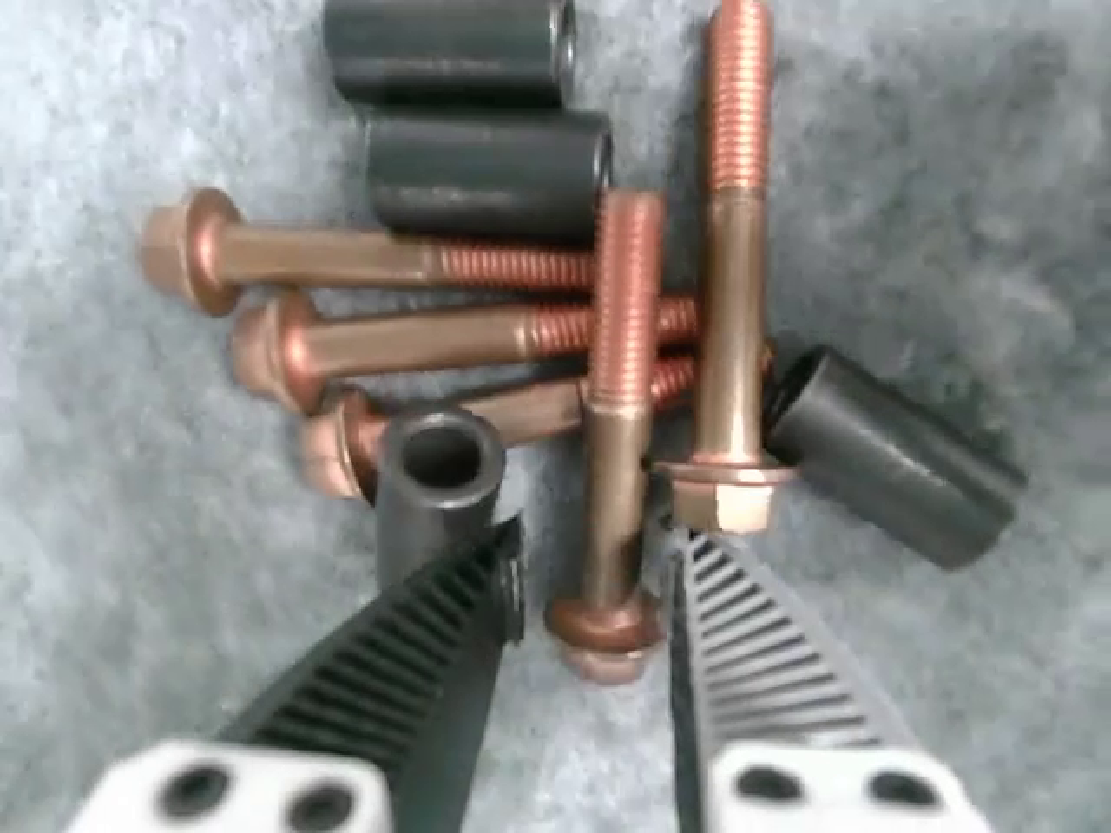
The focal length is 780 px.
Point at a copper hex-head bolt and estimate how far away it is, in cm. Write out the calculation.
Position in the image: (723, 486)
Edge pixels: (709, 62), (728, 532)
Apparent span = sqrt((728 - 709)**2 + (532 - 62)**2) = 470 px
True span ~ 6.6 cm
Depth = focal length * true span / apparent span = 780 * 6.6 / 470 = 11.0 cm
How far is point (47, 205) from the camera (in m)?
0.137
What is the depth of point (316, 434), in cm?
12.4
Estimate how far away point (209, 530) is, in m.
0.141
